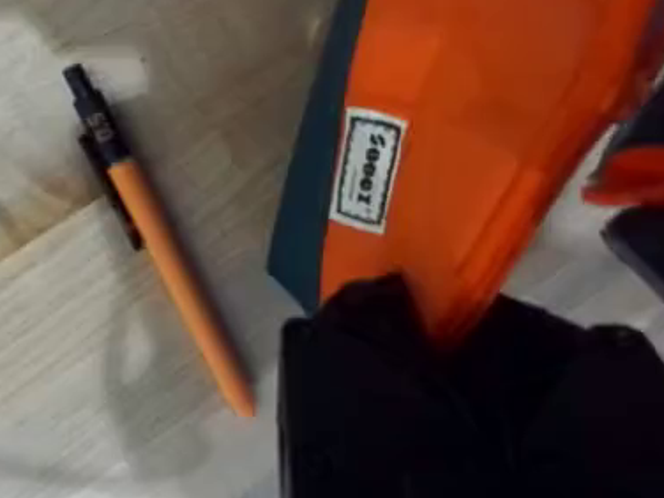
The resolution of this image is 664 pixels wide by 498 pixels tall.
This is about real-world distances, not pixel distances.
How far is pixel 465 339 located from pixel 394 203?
43 mm

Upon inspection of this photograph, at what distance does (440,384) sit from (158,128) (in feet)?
0.434

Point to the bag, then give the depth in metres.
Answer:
(470, 90), 0.174 metres

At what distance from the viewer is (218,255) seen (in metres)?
0.238

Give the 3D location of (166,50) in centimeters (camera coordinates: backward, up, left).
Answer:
(-21.2, 6.7, 5.6)

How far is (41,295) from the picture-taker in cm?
21.8

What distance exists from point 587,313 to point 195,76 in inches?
8.23

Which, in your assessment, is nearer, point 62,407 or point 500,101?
point 500,101

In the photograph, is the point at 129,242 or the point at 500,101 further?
the point at 129,242

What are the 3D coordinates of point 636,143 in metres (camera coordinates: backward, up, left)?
(-0.131, 0.020, -0.058)

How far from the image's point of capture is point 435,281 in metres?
0.173

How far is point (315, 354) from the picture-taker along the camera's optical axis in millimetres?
153

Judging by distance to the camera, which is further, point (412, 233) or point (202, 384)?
point (202, 384)

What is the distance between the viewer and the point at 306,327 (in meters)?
0.164

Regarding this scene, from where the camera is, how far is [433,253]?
17.4 centimetres

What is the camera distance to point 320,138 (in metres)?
0.218

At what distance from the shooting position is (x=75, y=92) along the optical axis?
199mm
